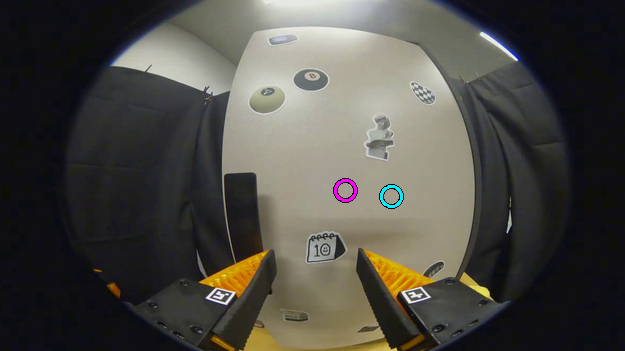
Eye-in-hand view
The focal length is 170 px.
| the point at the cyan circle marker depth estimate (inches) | 7.1 |
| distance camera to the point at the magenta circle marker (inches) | 7.1 |
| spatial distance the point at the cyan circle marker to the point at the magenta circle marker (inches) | 2.2 |
